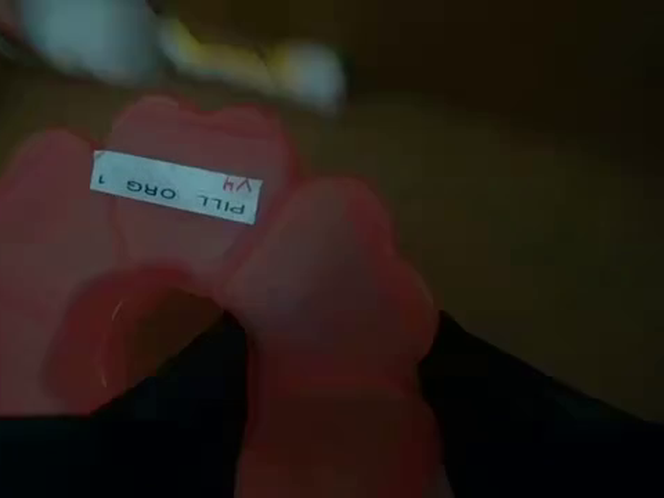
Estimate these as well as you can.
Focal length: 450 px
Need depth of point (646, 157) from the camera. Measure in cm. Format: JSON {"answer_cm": 18.7}
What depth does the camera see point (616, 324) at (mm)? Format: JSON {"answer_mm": 174}
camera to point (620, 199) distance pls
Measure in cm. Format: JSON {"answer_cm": 18.5}
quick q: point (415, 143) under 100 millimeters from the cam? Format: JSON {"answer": false}
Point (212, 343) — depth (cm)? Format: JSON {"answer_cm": 8.1}
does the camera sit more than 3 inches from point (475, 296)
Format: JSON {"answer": true}
